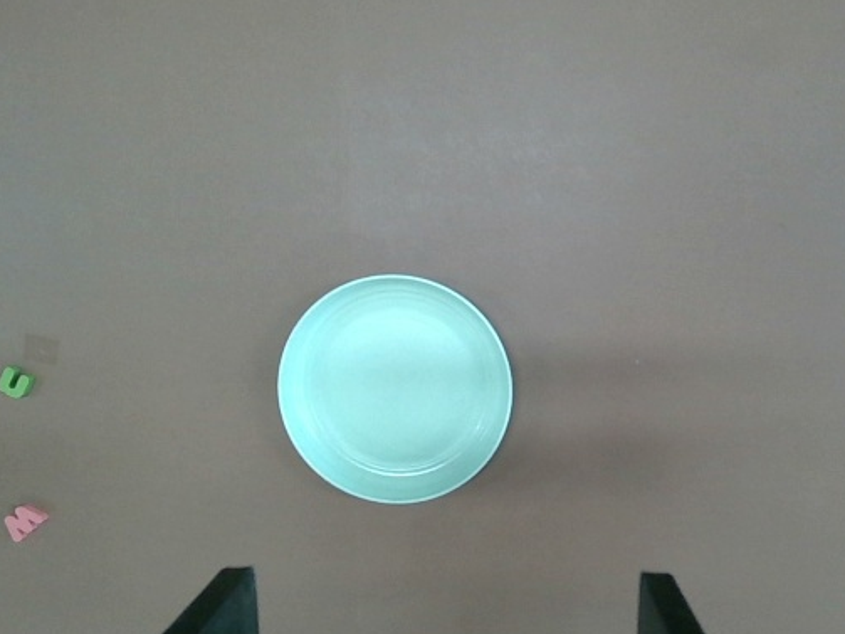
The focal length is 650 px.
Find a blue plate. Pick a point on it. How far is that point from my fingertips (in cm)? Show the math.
Where the fingertips would meet: at (453, 586), depth ≈ 16.4 cm
Blue plate: at (393, 367), depth ≈ 56.7 cm
Ahead = object depth - fingertip depth = 56.7 - 16.4 = 40.3 cm
Right of the fingertips ≈ -7.8 cm
Down from the fingertips ≈ -4.4 cm
Distance = √(ahead² + right² + down²) = √(40.3² + (-7.8)² + (-4.4)²) = 41.3 cm
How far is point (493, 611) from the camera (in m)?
0.607
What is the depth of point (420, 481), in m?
0.570
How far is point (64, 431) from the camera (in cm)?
58.3
